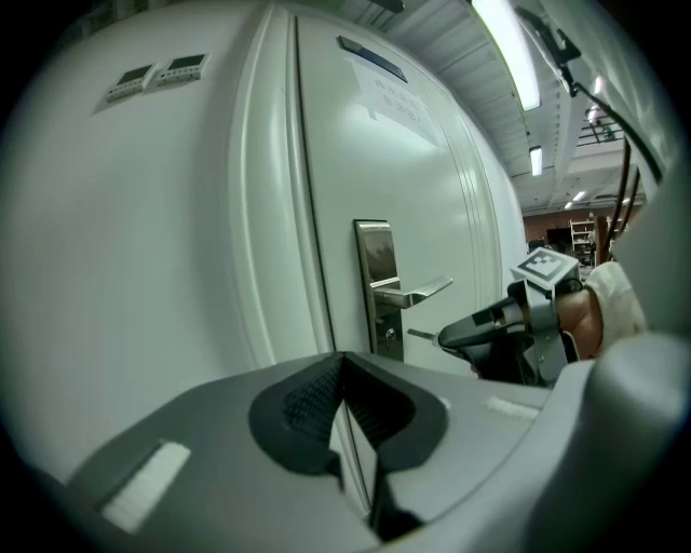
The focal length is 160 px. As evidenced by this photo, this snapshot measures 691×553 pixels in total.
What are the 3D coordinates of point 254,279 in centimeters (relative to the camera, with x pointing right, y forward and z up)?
(-9.5, 15.8, -0.3)

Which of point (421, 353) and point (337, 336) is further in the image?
point (421, 353)

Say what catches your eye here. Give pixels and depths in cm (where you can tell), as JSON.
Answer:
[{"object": "key", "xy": [422, 335]}, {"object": "lock plate", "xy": [374, 284], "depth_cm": 24.3}]

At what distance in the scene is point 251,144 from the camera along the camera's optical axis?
5.86 inches

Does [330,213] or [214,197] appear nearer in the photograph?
[214,197]

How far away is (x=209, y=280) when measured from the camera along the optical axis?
0.488 ft

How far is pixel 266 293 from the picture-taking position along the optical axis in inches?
6.55

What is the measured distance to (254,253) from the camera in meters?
0.159

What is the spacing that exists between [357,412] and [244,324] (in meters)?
0.141

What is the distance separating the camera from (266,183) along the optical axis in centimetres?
16.6

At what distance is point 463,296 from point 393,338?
1.099 ft

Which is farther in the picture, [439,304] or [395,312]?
[439,304]

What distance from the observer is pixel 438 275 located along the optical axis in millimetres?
356

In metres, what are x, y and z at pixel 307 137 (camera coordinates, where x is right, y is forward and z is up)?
(-0.057, 0.198, 0.208)

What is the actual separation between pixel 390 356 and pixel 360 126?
0.430 m

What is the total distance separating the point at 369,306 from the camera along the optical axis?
0.244 m

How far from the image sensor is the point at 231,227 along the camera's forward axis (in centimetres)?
14.5

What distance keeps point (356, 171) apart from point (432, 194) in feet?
0.748
